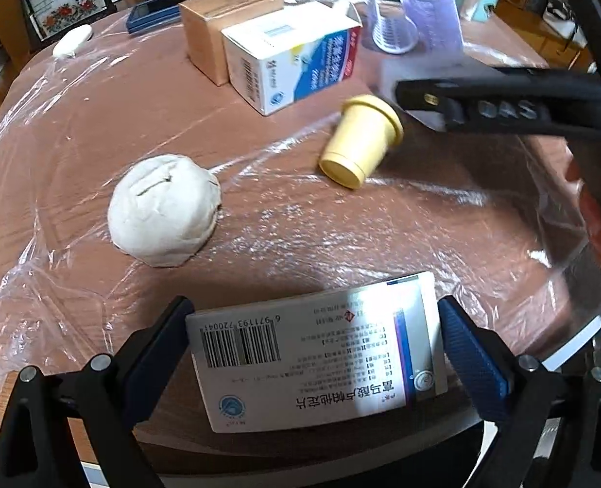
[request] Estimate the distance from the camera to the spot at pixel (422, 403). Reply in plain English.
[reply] Close to 4.6 inches.
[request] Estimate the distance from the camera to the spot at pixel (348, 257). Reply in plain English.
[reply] Close to 5.6 inches.
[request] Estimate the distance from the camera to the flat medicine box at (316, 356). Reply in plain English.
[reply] Close to 3.9 inches.
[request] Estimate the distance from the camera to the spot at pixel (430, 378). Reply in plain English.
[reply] Close to 3.8 inches.
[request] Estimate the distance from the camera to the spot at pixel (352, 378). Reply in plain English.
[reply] Close to 3.9 inches.
